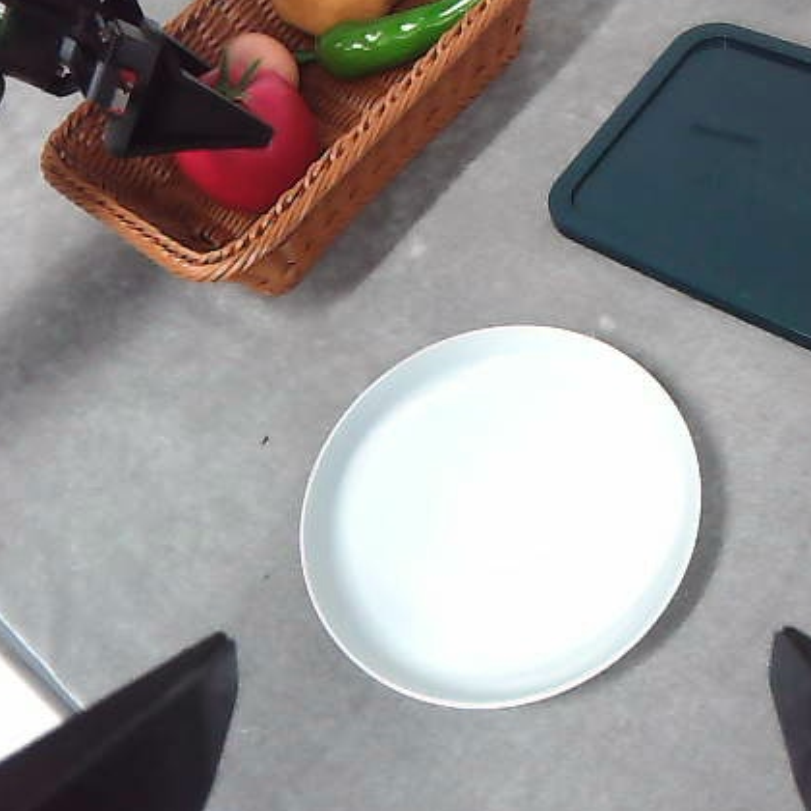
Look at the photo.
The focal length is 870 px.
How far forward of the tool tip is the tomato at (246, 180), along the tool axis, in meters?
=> The tomato at (246, 180): 0.416 meters.
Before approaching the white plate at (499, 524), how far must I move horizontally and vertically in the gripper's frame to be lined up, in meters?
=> It's 0.003 meters left and 0.106 meters down in the gripper's frame.
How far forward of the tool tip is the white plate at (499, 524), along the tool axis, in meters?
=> The white plate at (499, 524): 0.259 meters.
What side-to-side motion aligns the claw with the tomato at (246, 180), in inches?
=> 5.8 inches left, more or less.
